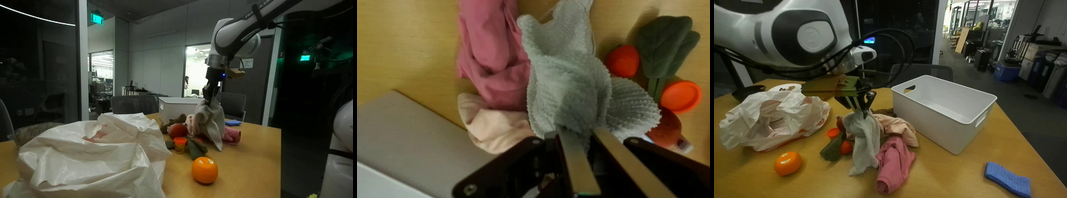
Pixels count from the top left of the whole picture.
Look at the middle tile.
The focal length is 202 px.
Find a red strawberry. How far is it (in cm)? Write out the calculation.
Position in the image: (623, 61)
Endpoints: (604, 61), (639, 61)
Span in pixels = 639 - 604 = 35 px
Real span ~ 4.9 cm
Depth = focal length * real span / span in pixels = 202 * 4.9 / 35 = 28.3 cm
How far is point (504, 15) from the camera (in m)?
0.269
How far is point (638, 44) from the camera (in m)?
0.286
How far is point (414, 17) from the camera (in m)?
0.321
